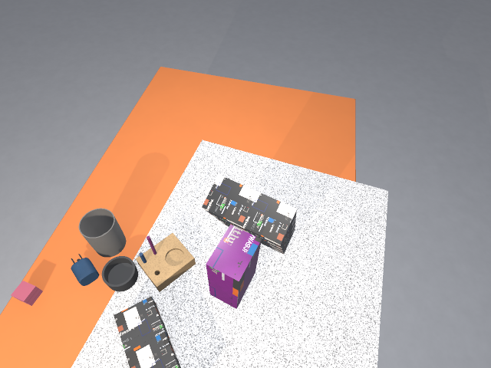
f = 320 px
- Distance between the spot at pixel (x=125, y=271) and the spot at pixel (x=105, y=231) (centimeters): 9.2
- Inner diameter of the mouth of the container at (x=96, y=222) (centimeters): 5.2
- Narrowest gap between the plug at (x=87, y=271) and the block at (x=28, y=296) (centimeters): 5.2
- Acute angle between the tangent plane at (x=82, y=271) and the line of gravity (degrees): 89
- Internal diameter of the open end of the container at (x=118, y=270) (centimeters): 4.5
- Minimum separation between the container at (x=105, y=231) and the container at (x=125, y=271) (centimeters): 1.7
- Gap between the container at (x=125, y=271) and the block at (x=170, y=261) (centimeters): 0.5
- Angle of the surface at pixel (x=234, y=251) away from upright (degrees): 90
